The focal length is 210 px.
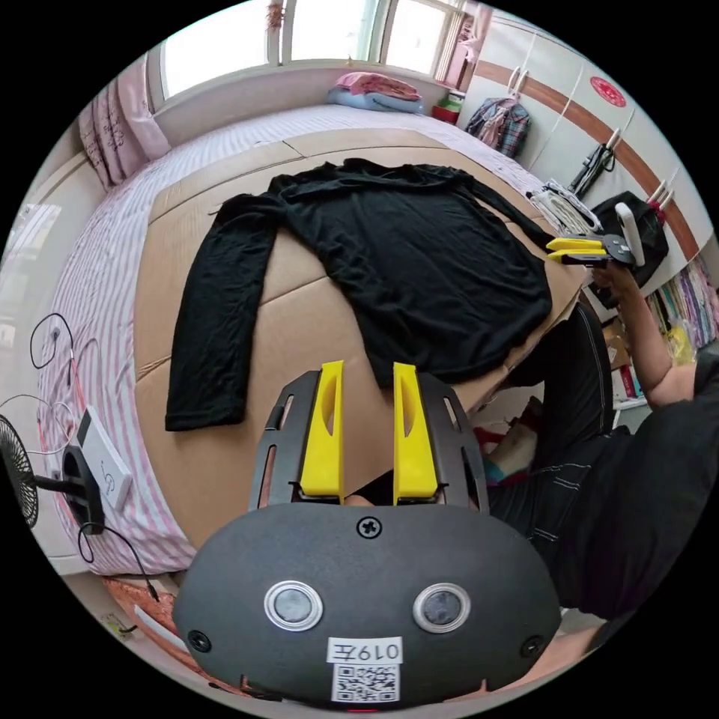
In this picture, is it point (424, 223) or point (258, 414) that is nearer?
point (258, 414)

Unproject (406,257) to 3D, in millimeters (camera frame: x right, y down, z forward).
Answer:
(84, -206, 373)

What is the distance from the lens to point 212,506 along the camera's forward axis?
210 mm

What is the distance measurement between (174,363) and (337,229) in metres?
0.390

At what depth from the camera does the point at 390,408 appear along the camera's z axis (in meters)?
0.291

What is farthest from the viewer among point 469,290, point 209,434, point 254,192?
point 254,192

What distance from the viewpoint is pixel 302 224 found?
0.367 meters

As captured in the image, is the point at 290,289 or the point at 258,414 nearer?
the point at 258,414

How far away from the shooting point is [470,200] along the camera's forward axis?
472 millimetres

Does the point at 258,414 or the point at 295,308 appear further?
the point at 295,308

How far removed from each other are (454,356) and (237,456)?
1.176ft

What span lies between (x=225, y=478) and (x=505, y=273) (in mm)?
668

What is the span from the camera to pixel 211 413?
9.57 inches

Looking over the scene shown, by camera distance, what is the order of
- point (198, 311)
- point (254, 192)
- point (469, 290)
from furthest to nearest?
point (254, 192)
point (469, 290)
point (198, 311)

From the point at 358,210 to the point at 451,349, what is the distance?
36.3 centimetres

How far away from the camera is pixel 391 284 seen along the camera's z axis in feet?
1.146

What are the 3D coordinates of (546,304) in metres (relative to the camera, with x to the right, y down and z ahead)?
(0.447, -0.144, 0.384)

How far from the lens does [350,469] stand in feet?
0.842

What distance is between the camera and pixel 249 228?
1.177 feet

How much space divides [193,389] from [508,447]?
874mm

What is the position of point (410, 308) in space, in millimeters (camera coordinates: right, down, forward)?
(78, -91, 338)

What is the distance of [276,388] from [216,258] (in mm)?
308

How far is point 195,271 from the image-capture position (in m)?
0.317
